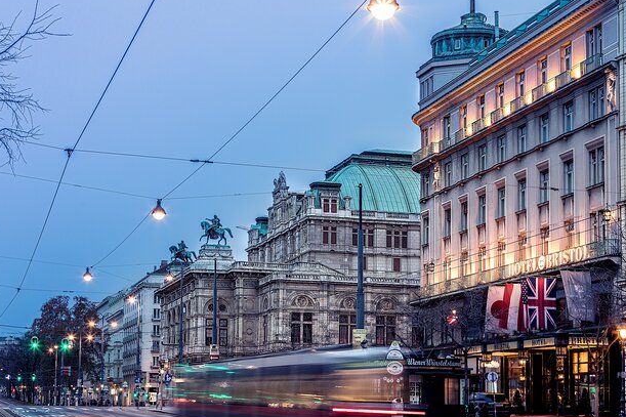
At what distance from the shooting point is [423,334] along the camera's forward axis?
259 ft

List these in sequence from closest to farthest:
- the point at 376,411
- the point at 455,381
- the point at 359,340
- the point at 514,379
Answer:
the point at 376,411, the point at 455,381, the point at 359,340, the point at 514,379

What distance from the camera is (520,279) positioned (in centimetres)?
6523

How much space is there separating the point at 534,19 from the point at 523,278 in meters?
16.4

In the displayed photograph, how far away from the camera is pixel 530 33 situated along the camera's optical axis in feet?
220

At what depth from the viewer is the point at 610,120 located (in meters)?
58.4

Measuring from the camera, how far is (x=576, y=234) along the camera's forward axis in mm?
60605

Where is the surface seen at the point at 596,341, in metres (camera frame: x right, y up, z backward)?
(13.62, -6.39, -54.39)

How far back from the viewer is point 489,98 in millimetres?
72607

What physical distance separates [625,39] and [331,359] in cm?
2705

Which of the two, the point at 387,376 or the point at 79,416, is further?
the point at 79,416

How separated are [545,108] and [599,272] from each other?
11.7 m

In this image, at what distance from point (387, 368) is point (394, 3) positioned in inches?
663

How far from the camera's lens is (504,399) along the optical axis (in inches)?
2474

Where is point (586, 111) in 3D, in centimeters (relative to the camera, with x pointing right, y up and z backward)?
(1471, 523, -6098)

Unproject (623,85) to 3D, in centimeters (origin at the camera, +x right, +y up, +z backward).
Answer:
(1565, 620, -5717)

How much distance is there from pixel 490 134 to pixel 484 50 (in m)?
8.33

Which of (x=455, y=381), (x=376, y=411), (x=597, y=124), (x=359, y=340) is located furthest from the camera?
(x=597, y=124)

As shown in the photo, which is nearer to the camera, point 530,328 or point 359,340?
point 359,340

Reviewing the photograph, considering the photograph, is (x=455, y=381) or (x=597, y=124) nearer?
(x=455, y=381)

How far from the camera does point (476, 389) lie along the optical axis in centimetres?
7294

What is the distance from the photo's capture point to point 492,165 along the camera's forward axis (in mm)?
71332

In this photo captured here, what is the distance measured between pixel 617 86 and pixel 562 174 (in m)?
6.86
